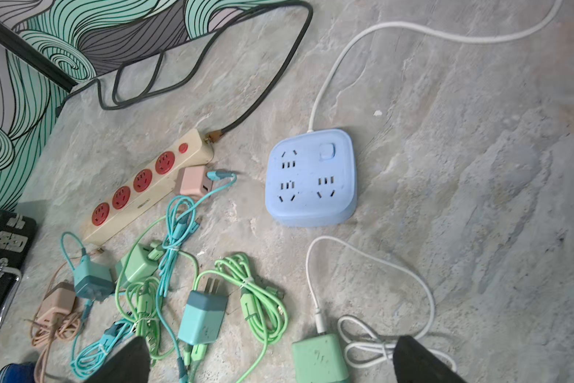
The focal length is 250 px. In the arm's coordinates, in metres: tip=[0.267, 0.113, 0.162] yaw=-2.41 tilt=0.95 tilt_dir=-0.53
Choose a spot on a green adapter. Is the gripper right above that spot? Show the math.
Green adapter: pixel (321, 369)
Spot straight below the gripper: (330, 339)
Offset right in the image ~ -0.009 m
Offset up in the image ~ -0.020 m
Image right, in the arm's axes = (cos(yaw), sin(yaw)) = (cos(-2.41), sin(-2.41)) = (-0.744, -0.668)
Image up, in the arm's axes = (-sin(yaw), cos(yaw)) = (0.668, -0.744)
Move = offset right * image right + offset up * image up = -0.009 * (-0.744, -0.668) + (-0.020) * (0.668, -0.744) = (-0.007, 0.021) m
Target = tip + move = (0.267, 0.113) + (-0.007, 0.021) = (0.260, 0.134) m
Length of the move = sqrt((-0.007)**2 + 0.021**2) = 0.022 m
Lined up (within 0.02 m)? 0.022 >= 0.02, so no
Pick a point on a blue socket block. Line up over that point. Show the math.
Blue socket block: pixel (312, 175)
Spot straight below the gripper: (330, 339)
Offset right in the image ~ -0.003 m
Offset up in the image ~ 0.149 m
Image right, in the arm's axes = (cos(yaw), sin(yaw)) = (cos(-2.41), sin(-2.41)) = (-0.744, -0.668)
Image up, in the arm's axes = (-sin(yaw), cos(yaw)) = (0.668, -0.744)
Move = offset right * image right + offset up * image up = -0.003 * (-0.744, -0.668) + 0.149 * (0.668, -0.744) = (0.102, -0.109) m
Target = tip + move = (0.267, 0.113) + (0.102, -0.109) = (0.369, 0.004) m
Length of the move = sqrt(0.102**2 + (-0.109)**2) = 0.149 m
Lined up already (within 0.02 m)? 0.149 >= 0.02, so no
